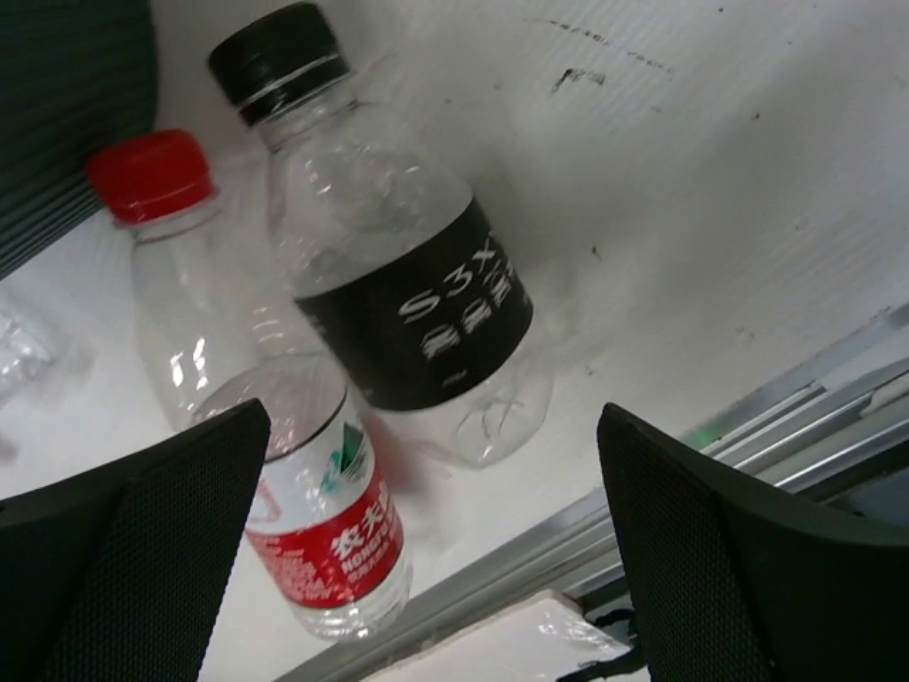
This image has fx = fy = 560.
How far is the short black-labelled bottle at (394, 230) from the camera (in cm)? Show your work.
Actual span ≈ 5.4 cm
Edges: (291, 287), (469, 190)
Span in the image = √((469 - 291)² + (287 - 190)²) = 203 px
Distance = focal length × actual span / span in the image = 560 × 5.4 / 203 = 14.9 cm
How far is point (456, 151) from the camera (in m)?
0.17
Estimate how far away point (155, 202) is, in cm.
15.8
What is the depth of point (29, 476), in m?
0.34
